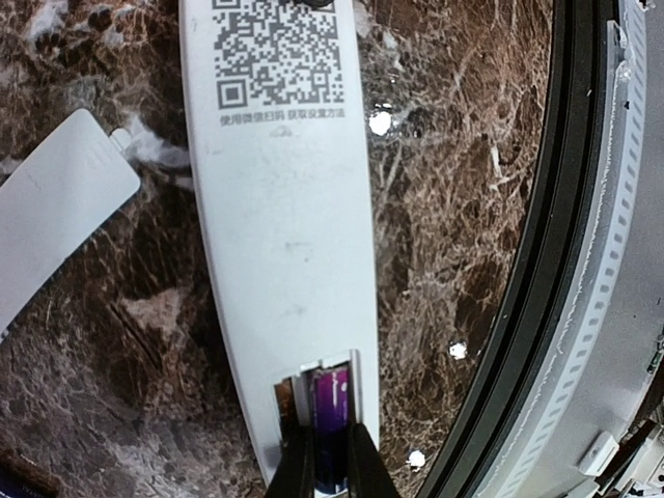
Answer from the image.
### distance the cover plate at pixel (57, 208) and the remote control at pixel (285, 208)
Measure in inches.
2.1 in.

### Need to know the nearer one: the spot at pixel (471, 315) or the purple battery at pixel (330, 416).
The purple battery at pixel (330, 416).

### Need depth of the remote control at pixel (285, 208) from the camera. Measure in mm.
67 mm.

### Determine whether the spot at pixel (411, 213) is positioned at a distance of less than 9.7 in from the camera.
Yes.

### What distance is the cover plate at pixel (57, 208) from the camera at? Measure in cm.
6.4 cm.

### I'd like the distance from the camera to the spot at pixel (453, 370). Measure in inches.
5.2 in.

